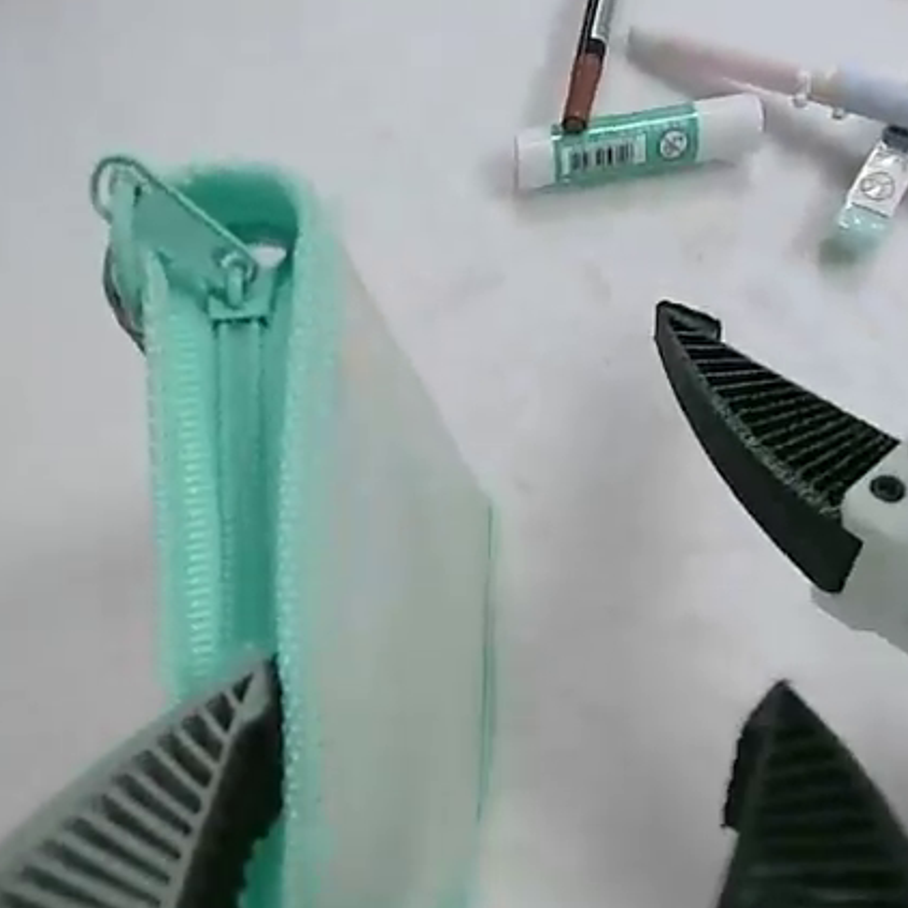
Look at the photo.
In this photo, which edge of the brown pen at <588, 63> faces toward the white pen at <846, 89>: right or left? right
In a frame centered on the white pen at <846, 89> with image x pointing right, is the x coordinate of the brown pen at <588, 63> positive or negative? negative
